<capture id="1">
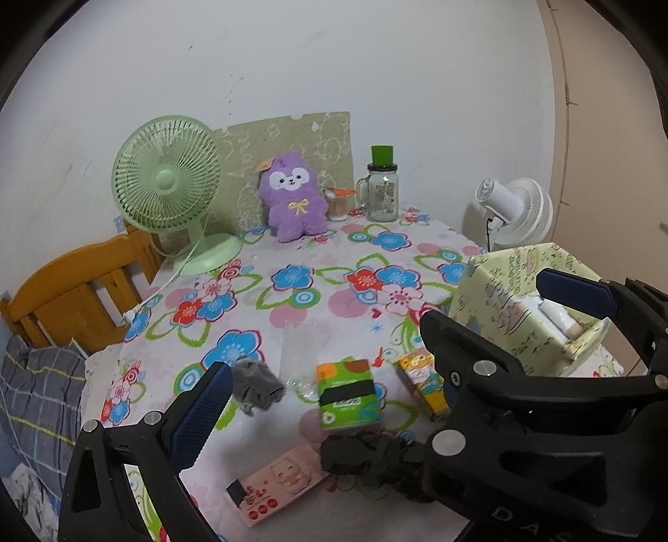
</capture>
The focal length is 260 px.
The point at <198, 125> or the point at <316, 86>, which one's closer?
the point at <198, 125>

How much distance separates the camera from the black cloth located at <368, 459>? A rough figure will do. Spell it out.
sixteen centimetres

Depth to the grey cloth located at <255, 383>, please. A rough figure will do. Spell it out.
twenty-two centimetres

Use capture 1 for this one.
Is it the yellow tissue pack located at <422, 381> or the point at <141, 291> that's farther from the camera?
the point at <141, 291>

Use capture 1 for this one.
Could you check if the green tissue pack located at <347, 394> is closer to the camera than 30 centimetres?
yes

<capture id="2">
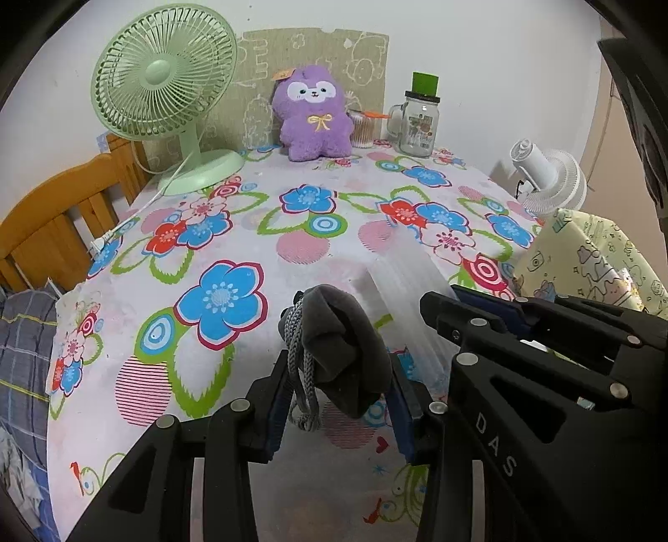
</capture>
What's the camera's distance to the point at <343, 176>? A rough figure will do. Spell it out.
thirty-seven centimetres

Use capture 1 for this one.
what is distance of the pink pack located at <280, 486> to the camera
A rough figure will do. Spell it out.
sixteen centimetres

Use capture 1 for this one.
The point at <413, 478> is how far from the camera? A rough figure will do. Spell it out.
fourteen centimetres

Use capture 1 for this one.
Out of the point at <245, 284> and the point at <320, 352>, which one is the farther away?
the point at <245, 284>

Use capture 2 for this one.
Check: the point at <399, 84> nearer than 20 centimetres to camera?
no

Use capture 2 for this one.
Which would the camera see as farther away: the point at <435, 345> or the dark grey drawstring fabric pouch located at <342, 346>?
the point at <435, 345>

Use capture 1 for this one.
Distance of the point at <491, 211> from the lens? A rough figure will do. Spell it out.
sixty-nine centimetres

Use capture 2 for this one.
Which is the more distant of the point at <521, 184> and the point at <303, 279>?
the point at <521, 184>

